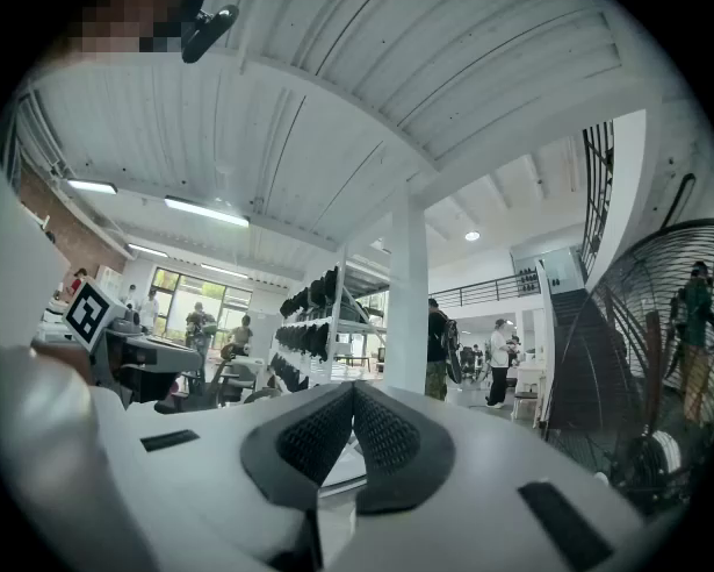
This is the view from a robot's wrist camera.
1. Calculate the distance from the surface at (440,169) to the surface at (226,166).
Straight line: 202.1 centimeters.
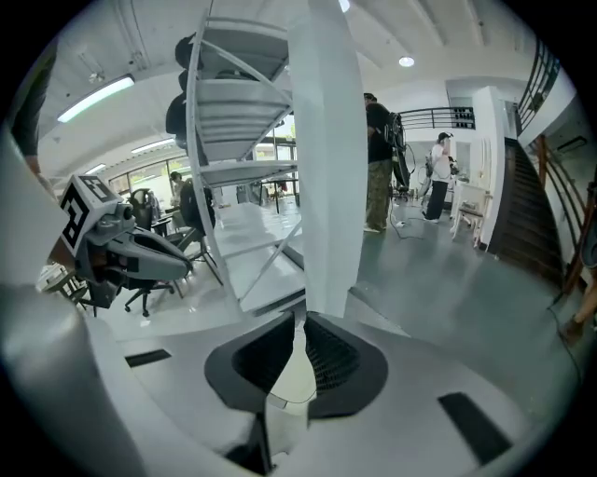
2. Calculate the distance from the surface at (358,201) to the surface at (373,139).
Straight line: 118.4 centimeters.
